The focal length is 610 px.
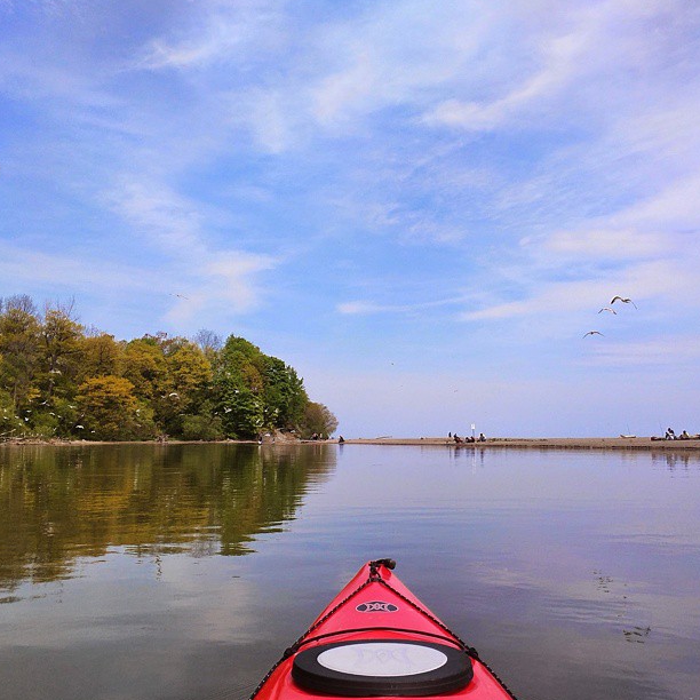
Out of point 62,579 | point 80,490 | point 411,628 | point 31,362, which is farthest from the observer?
point 31,362

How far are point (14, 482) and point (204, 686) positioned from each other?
20.3m

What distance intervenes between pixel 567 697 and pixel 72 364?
7328 cm

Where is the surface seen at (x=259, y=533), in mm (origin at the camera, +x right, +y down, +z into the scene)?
(-2007, 4059, 13492)

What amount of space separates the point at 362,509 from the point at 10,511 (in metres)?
9.21

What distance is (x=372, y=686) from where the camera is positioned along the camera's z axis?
3864 millimetres

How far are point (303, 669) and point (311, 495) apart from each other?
690 inches

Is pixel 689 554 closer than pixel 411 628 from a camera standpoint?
No

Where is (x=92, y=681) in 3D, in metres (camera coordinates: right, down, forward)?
(-2.39, 3.07, 5.64)

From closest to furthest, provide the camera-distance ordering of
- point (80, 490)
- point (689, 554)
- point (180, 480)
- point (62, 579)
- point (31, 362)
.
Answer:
point (62, 579), point (689, 554), point (80, 490), point (180, 480), point (31, 362)

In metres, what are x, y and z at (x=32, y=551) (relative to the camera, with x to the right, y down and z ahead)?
(-5.62, 3.58, 10.80)

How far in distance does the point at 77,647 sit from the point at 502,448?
7275 cm

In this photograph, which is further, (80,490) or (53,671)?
(80,490)

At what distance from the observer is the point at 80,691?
5436 mm

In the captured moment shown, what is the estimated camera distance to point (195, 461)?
1566 inches

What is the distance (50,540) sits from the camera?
38.8 ft

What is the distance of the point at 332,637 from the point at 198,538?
8.12 m

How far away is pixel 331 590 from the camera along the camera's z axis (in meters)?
8.87

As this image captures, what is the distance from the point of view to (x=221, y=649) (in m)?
6.51

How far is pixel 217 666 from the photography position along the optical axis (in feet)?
19.8

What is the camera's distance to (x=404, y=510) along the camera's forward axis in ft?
58.4

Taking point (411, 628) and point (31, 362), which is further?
point (31, 362)

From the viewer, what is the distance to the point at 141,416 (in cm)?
7188
